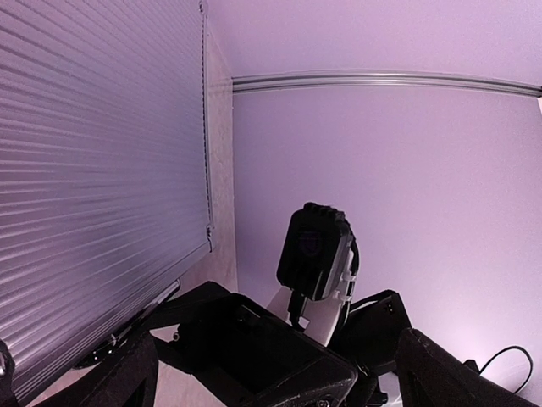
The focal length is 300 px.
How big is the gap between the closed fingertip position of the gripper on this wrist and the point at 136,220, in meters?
0.076

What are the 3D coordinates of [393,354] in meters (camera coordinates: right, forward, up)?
(0.101, 0.214, -0.125)

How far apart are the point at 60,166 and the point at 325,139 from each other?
0.654m

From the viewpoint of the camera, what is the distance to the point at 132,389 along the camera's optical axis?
76 mm

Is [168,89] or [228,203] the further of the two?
[228,203]

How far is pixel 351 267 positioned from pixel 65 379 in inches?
7.25

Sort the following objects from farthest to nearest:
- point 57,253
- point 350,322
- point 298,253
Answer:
point 350,322, point 298,253, point 57,253

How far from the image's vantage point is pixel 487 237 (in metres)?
0.631

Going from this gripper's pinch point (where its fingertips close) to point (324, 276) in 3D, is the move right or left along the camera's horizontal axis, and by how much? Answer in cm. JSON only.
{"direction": "right", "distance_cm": 2.9}

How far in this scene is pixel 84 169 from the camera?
0.084 metres

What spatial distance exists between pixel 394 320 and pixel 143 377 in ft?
0.655

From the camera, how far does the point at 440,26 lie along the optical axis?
1.516 ft

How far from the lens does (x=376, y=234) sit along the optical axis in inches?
25.73

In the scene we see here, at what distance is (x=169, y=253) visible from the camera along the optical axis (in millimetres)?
148

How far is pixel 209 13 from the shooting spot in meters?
0.446

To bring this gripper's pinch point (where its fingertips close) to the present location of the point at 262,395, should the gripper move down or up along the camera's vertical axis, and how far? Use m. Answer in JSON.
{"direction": "down", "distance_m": 0.029}

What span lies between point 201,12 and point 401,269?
645mm

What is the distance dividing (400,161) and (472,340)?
516mm

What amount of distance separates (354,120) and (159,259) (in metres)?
0.643

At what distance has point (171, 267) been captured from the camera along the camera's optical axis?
14.8 cm

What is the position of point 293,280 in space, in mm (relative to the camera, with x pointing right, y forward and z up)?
(13, 175, -45)

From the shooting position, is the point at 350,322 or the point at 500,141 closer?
the point at 350,322

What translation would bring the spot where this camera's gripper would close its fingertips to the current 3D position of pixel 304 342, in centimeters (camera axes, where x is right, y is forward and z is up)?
(1.8, 6.9, -3.0)

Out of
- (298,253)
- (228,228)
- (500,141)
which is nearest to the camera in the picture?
(298,253)

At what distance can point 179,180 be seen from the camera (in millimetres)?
166

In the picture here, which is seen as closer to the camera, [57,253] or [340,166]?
[57,253]

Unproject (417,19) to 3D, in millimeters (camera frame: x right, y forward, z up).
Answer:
(280, 454, 355)
